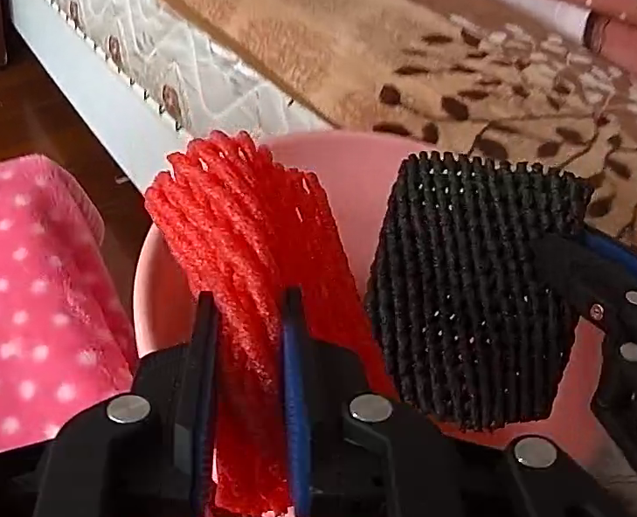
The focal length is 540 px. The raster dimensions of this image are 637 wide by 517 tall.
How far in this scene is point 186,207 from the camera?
0.406ft

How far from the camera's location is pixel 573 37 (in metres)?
0.492

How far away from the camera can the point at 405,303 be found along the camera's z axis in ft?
0.650

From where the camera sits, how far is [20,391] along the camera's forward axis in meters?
0.194

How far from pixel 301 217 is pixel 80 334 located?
132 mm

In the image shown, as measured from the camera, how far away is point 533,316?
18.1cm

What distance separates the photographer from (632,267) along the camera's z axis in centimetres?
15.7

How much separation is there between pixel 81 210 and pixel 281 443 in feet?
0.709

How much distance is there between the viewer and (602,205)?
336mm

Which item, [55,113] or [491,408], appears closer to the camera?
[491,408]

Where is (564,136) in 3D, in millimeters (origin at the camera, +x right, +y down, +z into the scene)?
(190, -85, 373)

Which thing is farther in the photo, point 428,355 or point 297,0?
point 297,0

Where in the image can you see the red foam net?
[247, 239]

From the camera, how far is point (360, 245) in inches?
13.47

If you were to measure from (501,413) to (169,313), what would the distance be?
0.134 metres

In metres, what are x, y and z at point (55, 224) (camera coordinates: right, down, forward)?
(-0.132, -0.014, 0.249)

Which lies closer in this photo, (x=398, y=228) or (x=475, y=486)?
(x=475, y=486)

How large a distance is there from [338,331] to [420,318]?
0.252 ft
